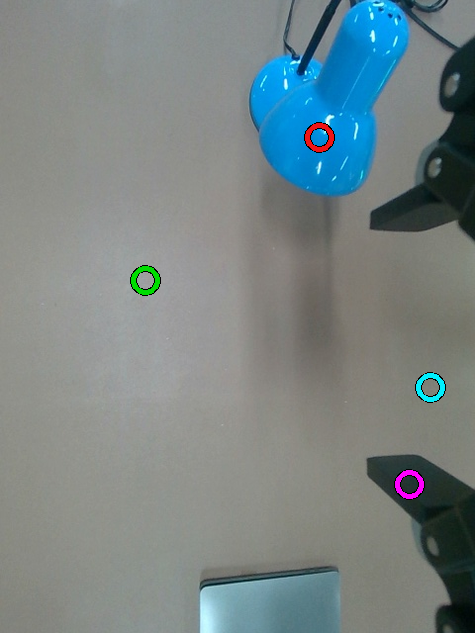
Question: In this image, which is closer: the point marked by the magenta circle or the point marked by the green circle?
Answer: The point marked by the magenta circle sits closer.

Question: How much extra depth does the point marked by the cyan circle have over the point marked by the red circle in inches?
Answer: It's 10.7 inches farther away.

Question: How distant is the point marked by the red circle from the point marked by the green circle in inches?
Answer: The distance is about 12.1 inches.

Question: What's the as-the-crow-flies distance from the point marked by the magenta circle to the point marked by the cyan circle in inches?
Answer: 21.4 inches or so.

